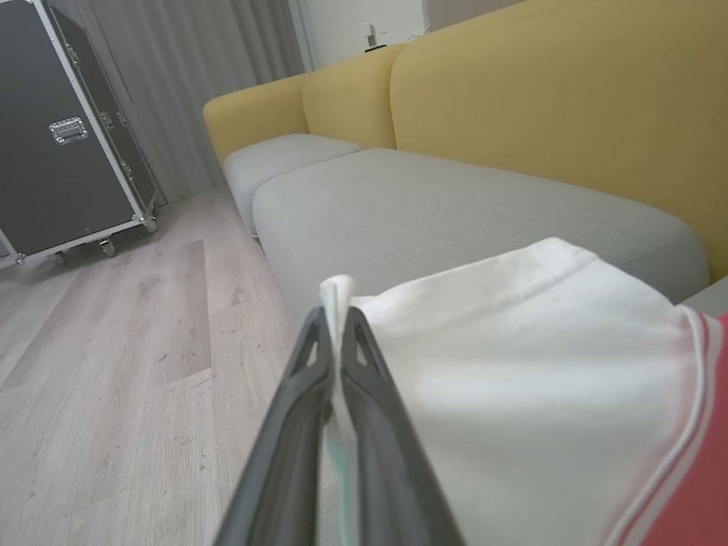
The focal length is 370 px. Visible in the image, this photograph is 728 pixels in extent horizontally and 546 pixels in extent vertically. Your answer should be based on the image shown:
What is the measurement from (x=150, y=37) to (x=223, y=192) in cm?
122.1

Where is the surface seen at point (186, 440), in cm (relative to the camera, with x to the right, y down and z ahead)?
(-39.9, 37.8, 78.2)

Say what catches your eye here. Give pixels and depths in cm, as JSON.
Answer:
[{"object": "black wheeled flight case", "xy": [14, 127], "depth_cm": 163.9}]

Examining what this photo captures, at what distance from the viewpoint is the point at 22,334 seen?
4.557 feet

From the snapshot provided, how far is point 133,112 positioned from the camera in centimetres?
272.9

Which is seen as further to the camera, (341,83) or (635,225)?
(341,83)

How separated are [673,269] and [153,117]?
3.299 metres

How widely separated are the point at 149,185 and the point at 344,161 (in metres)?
1.957

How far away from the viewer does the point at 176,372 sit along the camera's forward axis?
0.998 meters

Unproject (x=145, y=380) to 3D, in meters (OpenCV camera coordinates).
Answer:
(-0.626, 0.307, 0.993)

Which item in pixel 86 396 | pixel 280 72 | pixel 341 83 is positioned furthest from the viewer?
pixel 280 72

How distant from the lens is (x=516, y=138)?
2.924 ft

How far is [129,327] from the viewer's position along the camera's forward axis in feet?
4.185

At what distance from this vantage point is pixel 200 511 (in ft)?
2.082

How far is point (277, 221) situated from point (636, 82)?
75.5 cm

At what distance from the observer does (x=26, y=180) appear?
1.728 metres

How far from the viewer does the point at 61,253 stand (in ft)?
6.907

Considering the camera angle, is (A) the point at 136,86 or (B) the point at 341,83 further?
(A) the point at 136,86
